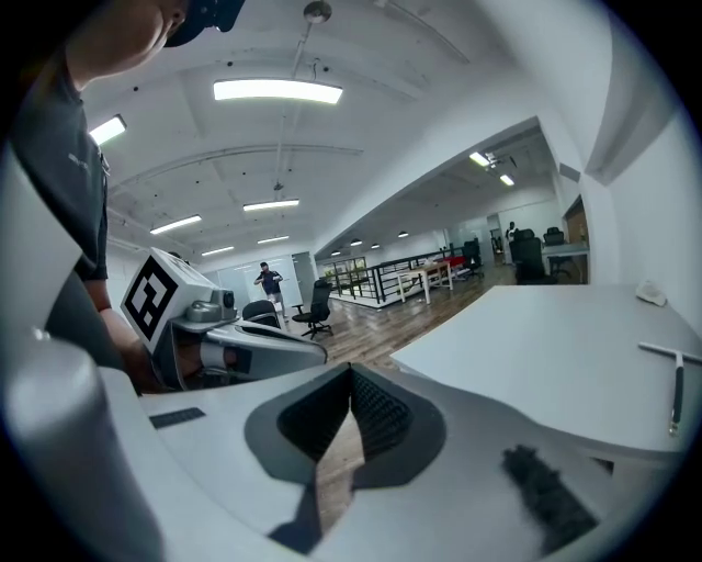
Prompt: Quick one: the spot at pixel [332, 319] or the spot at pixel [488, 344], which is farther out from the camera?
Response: The spot at pixel [332, 319]

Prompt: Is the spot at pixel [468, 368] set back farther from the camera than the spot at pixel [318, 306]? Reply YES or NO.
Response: NO

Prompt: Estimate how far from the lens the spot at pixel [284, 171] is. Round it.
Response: 3.1 m

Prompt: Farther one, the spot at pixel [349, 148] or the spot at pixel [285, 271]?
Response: The spot at pixel [285, 271]

